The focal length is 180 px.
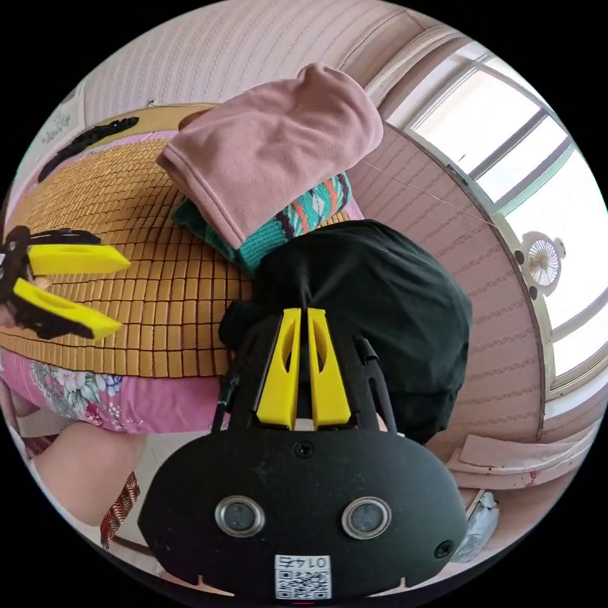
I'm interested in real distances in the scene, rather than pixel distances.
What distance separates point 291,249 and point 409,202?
1.084 m

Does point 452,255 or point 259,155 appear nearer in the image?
point 259,155

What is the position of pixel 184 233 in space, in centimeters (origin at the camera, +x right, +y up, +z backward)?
(-24.1, 15.2, -28.9)

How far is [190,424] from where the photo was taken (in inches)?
7.67

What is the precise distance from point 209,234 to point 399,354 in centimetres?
34.5

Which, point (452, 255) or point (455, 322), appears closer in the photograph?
point (455, 322)

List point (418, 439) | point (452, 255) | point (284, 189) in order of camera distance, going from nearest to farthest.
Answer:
point (418, 439)
point (284, 189)
point (452, 255)

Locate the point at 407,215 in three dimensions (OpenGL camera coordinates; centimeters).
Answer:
(64.2, 58.2, -90.7)

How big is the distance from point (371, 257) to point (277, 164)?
0.167m

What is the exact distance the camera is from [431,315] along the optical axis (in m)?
0.171

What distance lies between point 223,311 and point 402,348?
25.9cm

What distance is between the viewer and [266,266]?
9.48 inches

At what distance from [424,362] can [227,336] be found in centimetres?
24.1

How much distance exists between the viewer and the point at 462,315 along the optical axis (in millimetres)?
174

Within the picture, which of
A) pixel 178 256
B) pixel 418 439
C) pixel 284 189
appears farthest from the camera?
pixel 178 256

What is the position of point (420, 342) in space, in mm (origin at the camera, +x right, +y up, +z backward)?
(124, -36, -164)

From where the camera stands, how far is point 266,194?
197 mm

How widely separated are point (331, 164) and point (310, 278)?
0.187 m

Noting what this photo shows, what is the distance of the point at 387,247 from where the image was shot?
20.2 cm

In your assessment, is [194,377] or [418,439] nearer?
[418,439]

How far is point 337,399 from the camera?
0.209 ft

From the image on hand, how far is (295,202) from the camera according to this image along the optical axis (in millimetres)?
297

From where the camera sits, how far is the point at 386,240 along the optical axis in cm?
21.1
